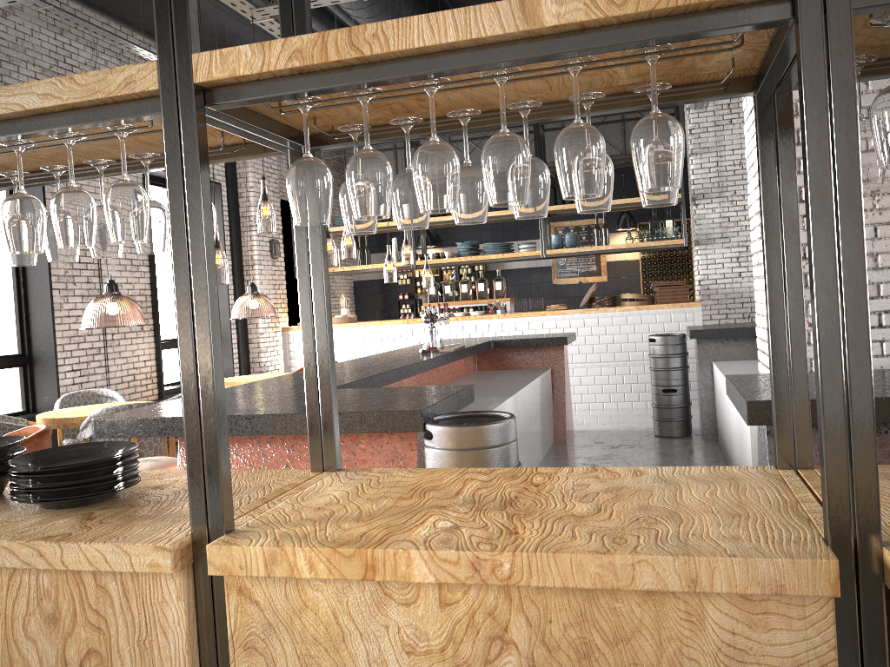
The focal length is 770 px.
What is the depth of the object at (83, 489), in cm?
200.5
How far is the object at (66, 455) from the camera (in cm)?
200.6
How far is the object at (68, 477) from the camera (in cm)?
200.5
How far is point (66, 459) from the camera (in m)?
1.982
